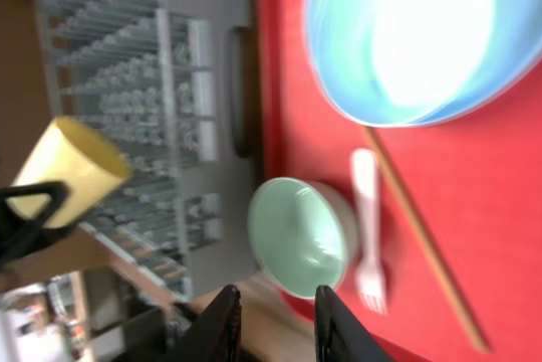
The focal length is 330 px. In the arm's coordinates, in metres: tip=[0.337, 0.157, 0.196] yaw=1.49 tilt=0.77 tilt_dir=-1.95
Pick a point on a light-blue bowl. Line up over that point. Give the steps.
Light-blue bowl: pixel (526, 24)
Going straight down, the gripper lands at: (465, 184)
Offset right in the image ≈ 0.025 m
Offset up in the image ≈ 0.104 m
Image right, in the arm's axes = (cos(yaw), sin(yaw)) = (cos(1.49), sin(1.49)) = (0.081, 0.997)
Image up, in the arm's axes = (-sin(yaw), cos(yaw)) = (-0.997, 0.081)
Move = offset right * image right + offset up * image up = 0.025 * (0.081, 0.997) + 0.104 * (-0.997, 0.081) = (-0.102, 0.033) m
Target = tip + move = (0.337, 0.157) + (-0.102, 0.033) = (0.235, 0.190) m
Distance to move = sqrt((-0.102)^2 + 0.033^2) = 0.107 m
Lined up to begin with (within 0.02 m)? 0.107 >= 0.02, so no
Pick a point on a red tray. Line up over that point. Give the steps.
Red tray: pixel (499, 169)
Going straight down, the gripper lands at: (465, 184)
Offset right in the image ≈ 0.020 m
Offset up in the image ≈ 0.015 m
Image right, in the arm's axes = (cos(yaw), sin(yaw)) = (cos(1.49), sin(1.49)) = (0.081, 0.997)
Image up, in the arm's axes = (-sin(yaw), cos(yaw)) = (-0.997, 0.081)
Move = offset right * image right + offset up * image up = 0.020 * (0.081, 0.997) + 0.015 * (-0.997, 0.081) = (-0.013, 0.021) m
Target = tip + move = (0.337, 0.157) + (-0.013, 0.021) = (0.324, 0.178) m
Distance to move = sqrt((-0.013)^2 + 0.021^2) = 0.025 m
Lined up to begin with (within 0.02 m)? 0.025 >= 0.02, so no
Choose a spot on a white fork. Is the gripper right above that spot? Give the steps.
White fork: pixel (370, 276)
Going straight down, the gripper lands at: (465, 184)
Offset right in the image ≈ -0.066 m
Offset up in the image ≈ -0.098 m
Image right, in the arm's axes = (cos(yaw), sin(yaw)) = (cos(1.49), sin(1.49)) = (0.081, 0.997)
Image up, in the arm's axes = (-sin(yaw), cos(yaw)) = (-0.997, 0.081)
Move = offset right * image right + offset up * image up = -0.066 * (0.081, 0.997) + (-0.098) * (-0.997, 0.081) = (0.092, -0.074) m
Target = tip + move = (0.337, 0.157) + (0.092, -0.074) = (0.429, 0.083) m
Distance to move = sqrt(0.092^2 + (-0.074)^2) = 0.118 m
Lined up (within 0.02 m)? 0.118 >= 0.02, so no
